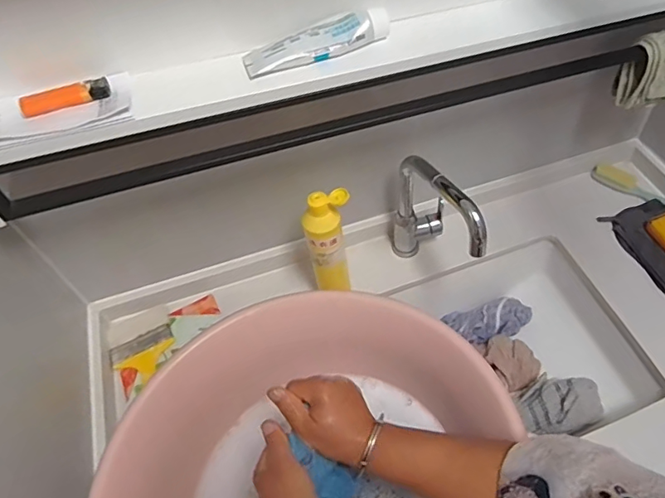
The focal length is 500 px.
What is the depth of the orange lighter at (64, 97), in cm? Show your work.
Edges: (19, 109), (110, 86)
Actual span ~ 9.3 cm
Span in the image = sqrt((110 - 19)**2 + (109 - 86)**2) = 94 px
Depth = focal length * actual span / span in the image = 500 * 9.3 / 94 = 49.5 cm
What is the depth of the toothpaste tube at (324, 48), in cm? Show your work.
Edges: (243, 66), (389, 18)
Actual span ~ 16.9 cm
Span in the image = sqrt((389 - 243)**2 + (66 - 18)**2) = 154 px
Depth = focal length * actual span / span in the image = 500 * 16.9 / 154 = 54.9 cm
